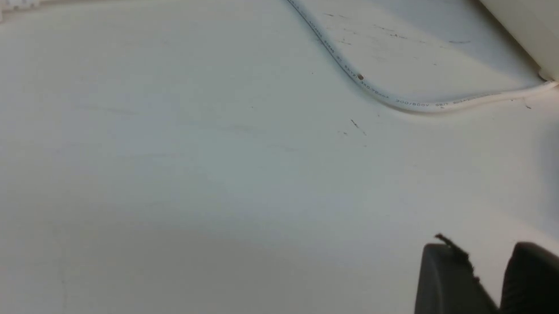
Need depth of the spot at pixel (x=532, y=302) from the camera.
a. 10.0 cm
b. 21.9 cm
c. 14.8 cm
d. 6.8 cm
a. 10.0 cm
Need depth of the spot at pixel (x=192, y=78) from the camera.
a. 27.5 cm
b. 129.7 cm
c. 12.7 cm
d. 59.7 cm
a. 27.5 cm
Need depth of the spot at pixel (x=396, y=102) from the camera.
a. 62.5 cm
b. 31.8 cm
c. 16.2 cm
b. 31.8 cm
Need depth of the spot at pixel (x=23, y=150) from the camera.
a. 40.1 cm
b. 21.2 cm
b. 21.2 cm
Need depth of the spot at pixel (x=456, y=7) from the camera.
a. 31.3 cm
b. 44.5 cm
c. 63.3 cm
b. 44.5 cm
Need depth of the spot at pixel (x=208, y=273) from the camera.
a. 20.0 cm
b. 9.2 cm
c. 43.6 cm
a. 20.0 cm
